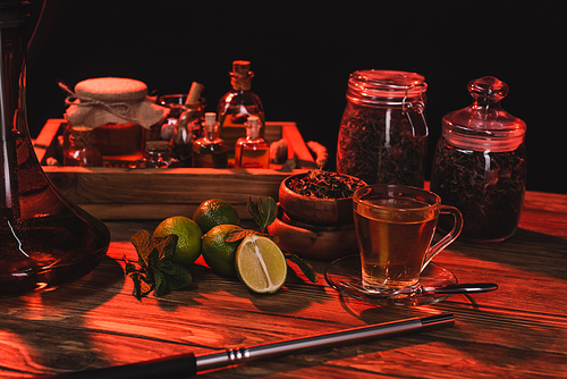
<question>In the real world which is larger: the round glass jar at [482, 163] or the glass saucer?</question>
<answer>The round glass jar</answer>
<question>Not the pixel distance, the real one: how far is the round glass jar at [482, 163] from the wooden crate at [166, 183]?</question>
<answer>About 13.9 in</answer>
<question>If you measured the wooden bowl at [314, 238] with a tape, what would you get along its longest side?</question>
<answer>About 3.7 in</answer>
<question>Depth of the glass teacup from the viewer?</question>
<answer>About 32.1 in</answer>
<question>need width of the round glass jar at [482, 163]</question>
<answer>About 3.9 in</answer>
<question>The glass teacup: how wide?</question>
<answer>About 3.5 in</answer>
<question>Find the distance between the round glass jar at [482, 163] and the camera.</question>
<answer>About 36.9 in</answer>
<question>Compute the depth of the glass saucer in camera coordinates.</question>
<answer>About 34.4 in</answer>
